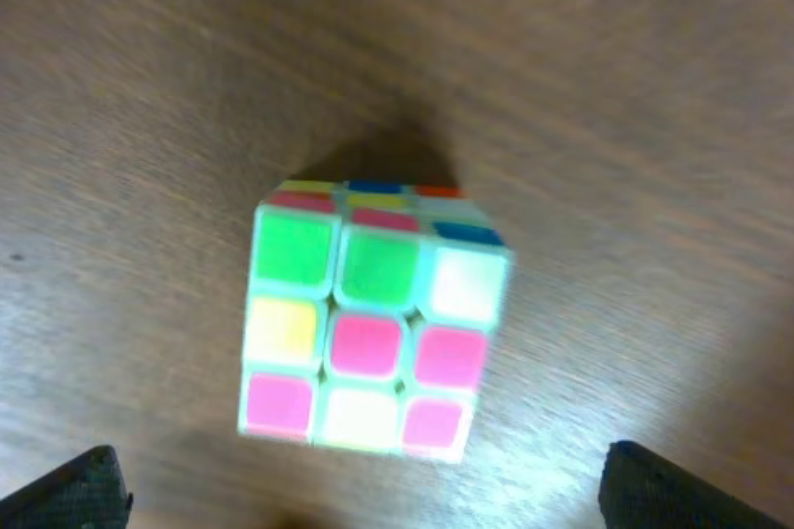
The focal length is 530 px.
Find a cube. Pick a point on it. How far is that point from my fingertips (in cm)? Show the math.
Where the fingertips would meet: at (364, 473), depth ≈ 9.5 cm
Cube: at (379, 267), depth ≈ 11.5 cm
Ahead = object depth - fingertip depth = 11.5 - 9.5 = 2.0 cm
Right of the fingertips ≈ 0.3 cm
Down from the fingertips ≈ -3.8 cm
Distance = √(ahead² + right² + down²) = √(2.0² + 0.3² + (-3.8)²) = 4.3 cm
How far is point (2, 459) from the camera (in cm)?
20.6
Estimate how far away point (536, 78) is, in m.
0.155
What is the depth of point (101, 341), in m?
0.187
